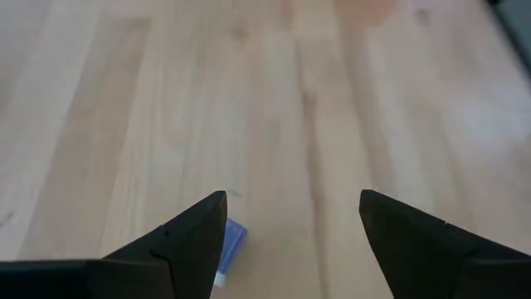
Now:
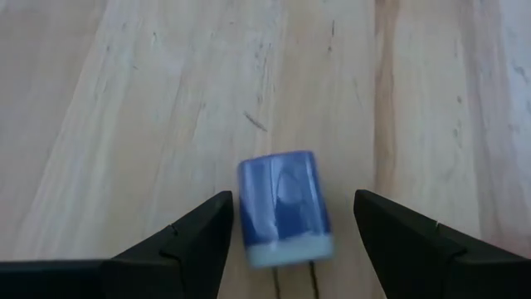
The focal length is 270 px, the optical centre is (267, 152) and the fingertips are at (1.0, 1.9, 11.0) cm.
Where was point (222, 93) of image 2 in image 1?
[211, 177]
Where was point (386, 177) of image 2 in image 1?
[321, 222]
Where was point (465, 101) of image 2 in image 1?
[365, 172]
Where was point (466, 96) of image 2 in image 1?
[366, 169]
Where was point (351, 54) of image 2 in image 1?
[291, 139]
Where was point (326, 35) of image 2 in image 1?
[274, 127]
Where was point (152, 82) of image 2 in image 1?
[164, 176]
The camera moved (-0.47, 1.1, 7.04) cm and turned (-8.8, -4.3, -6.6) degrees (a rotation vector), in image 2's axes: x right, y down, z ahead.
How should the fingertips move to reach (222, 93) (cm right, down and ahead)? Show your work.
In image 1: (211, 177)
Lens distortion: small
With the camera's turn undone = (211, 177) rotated by (8.8, 4.3, 6.6) degrees = (232, 130)
Parallax in y = 130 - 93 = 37 px
Pixels from centre = 130 - 152 = -22 px
Depth = (focal length · move down - pixels from centre · move ahead) / parallax = (270 · 1.1 - (-22) · 7.04) / 37 = (297 - (-154.88)) / 37 = 451.88 / 37 = 12.2 cm
Right of the camera = (x - centre x) · depth / focal length = (222 - 267) · 12.2 / 270 = -2.0 cm
Down from the camera = (y - centre y) · depth / focal length = (93 - 152) · 12.2 / 270 = -2.7 cm
From the fingertips = (right, down, depth) - fingertips = (-2.0, -2.7, 12.2) - (1.0, 1.9, 11.0) = (-3.0, -4.6, 1.2) cm
Between the fingers? no
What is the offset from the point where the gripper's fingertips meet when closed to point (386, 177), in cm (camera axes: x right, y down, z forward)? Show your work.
In image 1: (321, 222)
Lens distortion: small
With the camera's turn undone = (321, 222) rotated by (8.8, 4.3, 6.6) degrees = (335, 187)
Parallax in x = 335 - 386 = -51 px
Pixels from centre = 335 - 267 = 68 px
Depth = (focal length · move right - pixels from centre · move ahead) / parallax = (270 · (-0.47) - 68 · 7.04) / (-51) = (-126.9 - 478.72) / (-51) = -605.62 / (-51) = 11.9 cm
Right of the camera = (x - centre x) · depth / focal length = (386 - 267) · 11.9 / 270 = 5.2 cm
Down from the camera = (y - centre y) · depth / focal length = (177 - 152) · 11.9 / 270 = 1.1 cm
From the fingertips = (right, down, depth) - fingertips = (5.2, 1.1, 11.9) - (1.0, 1.9, 11.0) = (4.2, -0.8, 0.9) cm
Between the fingers? maybe
